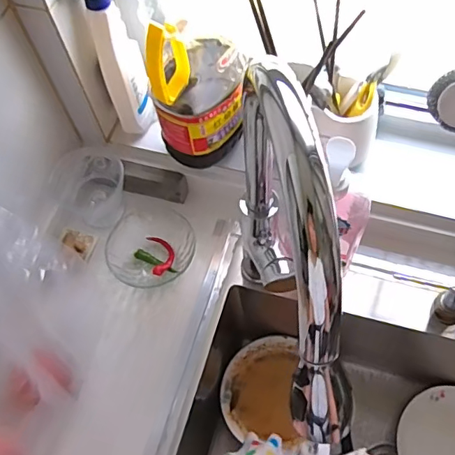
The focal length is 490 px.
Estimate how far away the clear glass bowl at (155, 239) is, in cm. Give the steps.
Edges: (105, 245), (196, 245)
Actual span ≈ 12.7 cm
Apparent span = 196 - 105 = 91 px
Depth = focal length * actual span / apparent span = 490 * 12.7 / 91 = 68.4 cm
